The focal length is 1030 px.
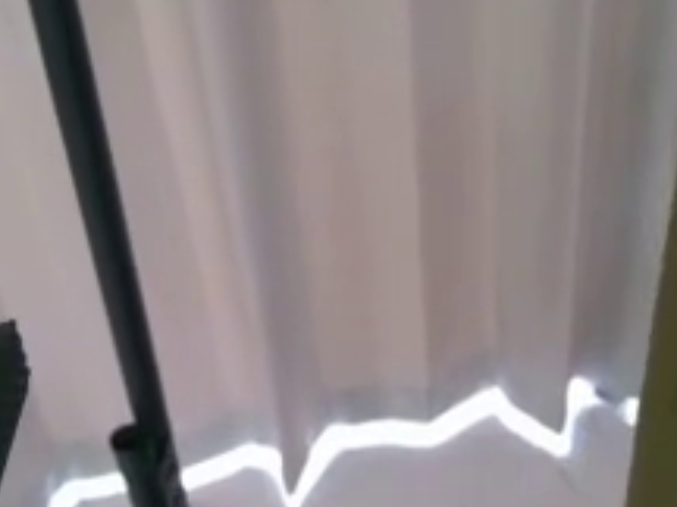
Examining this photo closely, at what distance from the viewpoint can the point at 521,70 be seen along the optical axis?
4.116 ft

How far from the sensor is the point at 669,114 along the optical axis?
4.249 ft

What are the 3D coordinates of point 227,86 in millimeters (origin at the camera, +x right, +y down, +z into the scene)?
(-124, -182, 1168)

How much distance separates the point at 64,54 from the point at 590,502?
122.4 cm

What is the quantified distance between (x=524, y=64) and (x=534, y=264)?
28.7cm

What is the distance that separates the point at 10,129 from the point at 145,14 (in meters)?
0.207

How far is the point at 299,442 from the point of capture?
4.764ft

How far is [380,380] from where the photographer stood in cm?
148.3

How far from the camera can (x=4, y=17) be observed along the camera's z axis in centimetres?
109.4

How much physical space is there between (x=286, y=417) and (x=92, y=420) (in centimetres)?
27.5

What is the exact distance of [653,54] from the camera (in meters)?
1.259

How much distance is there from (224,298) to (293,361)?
143 mm

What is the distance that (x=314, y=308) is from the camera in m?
1.402

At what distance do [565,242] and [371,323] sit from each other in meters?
0.285

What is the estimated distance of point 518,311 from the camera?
1452 millimetres

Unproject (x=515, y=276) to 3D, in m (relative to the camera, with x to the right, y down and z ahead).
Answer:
(0.245, 0.037, 1.424)

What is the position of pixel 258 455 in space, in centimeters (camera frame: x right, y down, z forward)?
(-11.7, 30.0, 147.5)

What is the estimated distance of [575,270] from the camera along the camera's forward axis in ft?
4.639
